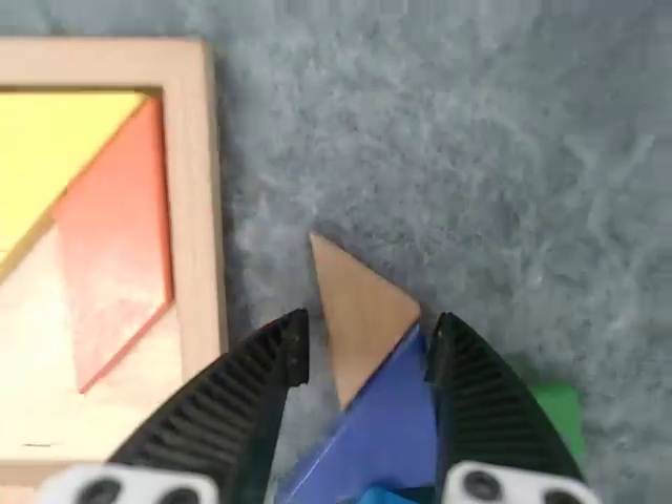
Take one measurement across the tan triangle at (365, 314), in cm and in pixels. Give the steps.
Actual size ≈ 2.3 cm
Opposite edges: (327, 321), (419, 305)
Size in the image = √((419 - 327)² + (321 - 305)²) = 93 px
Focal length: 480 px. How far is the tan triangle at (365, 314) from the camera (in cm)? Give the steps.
Distance from the camera = focal length · actual size / size in the image = 480 · 2.3 / 93 = 11.9 cm
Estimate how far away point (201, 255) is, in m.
0.11
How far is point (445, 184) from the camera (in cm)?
11.6
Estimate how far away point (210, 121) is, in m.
0.11
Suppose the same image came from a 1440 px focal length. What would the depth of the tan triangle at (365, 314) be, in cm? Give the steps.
Distance from the camera = focal length · actual size / size in the image = 1440 · 2.3 / 93 = 35.6 cm
